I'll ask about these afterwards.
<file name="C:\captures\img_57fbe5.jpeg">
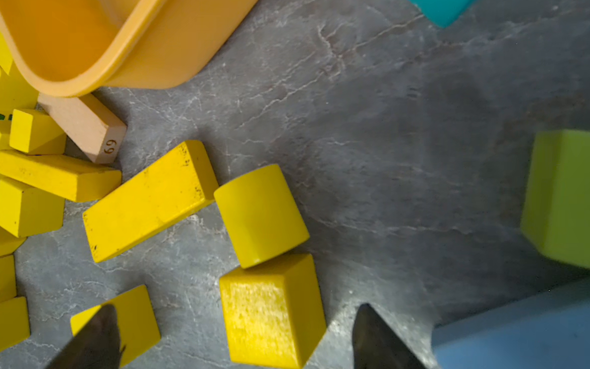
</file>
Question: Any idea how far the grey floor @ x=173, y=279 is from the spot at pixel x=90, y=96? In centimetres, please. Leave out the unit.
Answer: 11.6

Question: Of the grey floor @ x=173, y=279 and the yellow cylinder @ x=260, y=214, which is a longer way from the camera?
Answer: grey floor

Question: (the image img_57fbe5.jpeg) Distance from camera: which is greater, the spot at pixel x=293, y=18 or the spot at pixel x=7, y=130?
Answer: spot at pixel x=7, y=130

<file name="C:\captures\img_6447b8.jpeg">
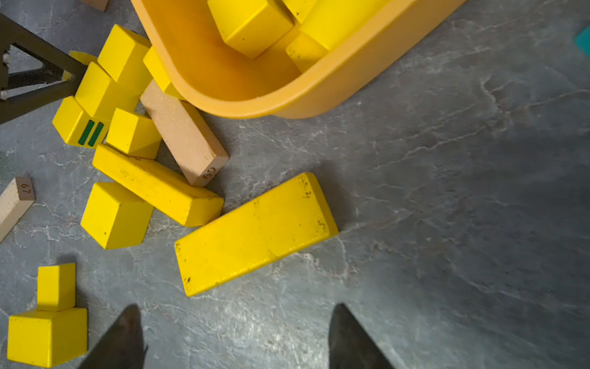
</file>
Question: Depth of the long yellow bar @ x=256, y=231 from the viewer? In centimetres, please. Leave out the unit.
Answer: 17.5

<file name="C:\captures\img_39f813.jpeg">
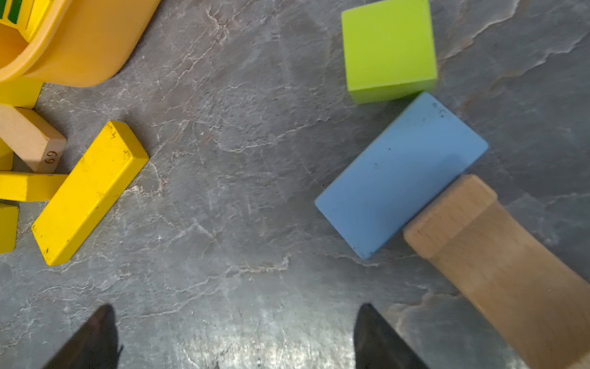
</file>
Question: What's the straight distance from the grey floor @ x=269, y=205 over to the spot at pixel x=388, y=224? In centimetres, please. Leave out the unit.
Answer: 5.5

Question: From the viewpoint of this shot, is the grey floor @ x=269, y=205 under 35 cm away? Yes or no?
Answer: Yes

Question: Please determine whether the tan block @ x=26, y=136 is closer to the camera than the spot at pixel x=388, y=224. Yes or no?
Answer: No

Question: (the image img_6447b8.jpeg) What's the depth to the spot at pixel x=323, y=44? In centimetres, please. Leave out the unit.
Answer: 12.9

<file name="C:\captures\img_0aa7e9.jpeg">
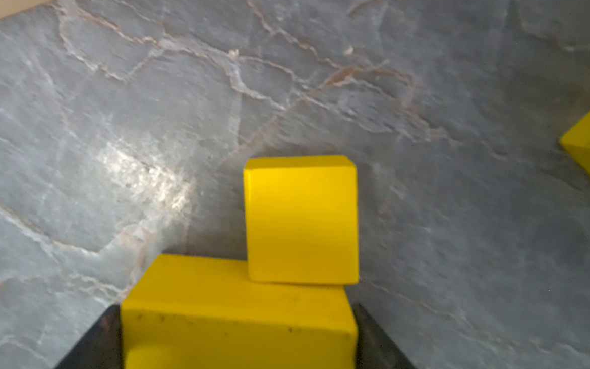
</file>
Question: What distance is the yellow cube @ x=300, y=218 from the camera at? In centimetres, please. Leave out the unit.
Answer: 9.4

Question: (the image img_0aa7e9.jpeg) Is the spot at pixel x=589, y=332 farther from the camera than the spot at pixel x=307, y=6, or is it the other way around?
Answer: spot at pixel x=589, y=332

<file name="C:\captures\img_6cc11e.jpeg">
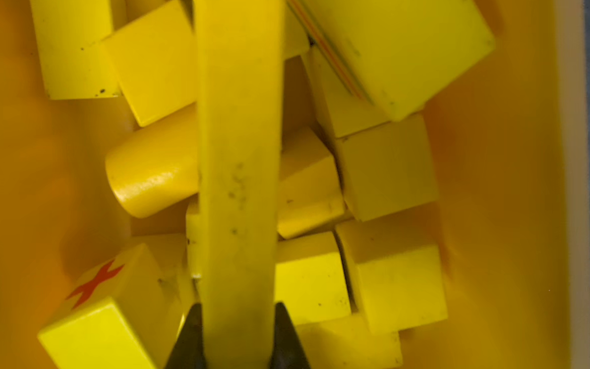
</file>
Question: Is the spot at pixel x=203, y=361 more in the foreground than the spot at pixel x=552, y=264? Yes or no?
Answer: Yes

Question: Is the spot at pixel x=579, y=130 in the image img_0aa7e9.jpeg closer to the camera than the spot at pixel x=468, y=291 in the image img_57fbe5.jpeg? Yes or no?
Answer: Yes

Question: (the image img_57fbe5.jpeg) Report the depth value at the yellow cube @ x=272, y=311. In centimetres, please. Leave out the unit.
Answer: 12.9

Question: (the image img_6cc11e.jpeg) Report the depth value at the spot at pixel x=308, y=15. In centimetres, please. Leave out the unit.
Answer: 8.9

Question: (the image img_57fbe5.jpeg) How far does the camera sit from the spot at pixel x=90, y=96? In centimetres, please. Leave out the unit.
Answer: 18.9

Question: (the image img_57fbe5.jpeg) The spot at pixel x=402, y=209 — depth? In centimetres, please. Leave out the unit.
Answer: 13.9

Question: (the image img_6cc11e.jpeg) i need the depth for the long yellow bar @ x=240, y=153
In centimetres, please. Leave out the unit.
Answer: 6.3

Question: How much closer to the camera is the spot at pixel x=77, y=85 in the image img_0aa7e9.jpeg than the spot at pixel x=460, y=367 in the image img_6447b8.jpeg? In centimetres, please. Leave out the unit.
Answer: 6.1

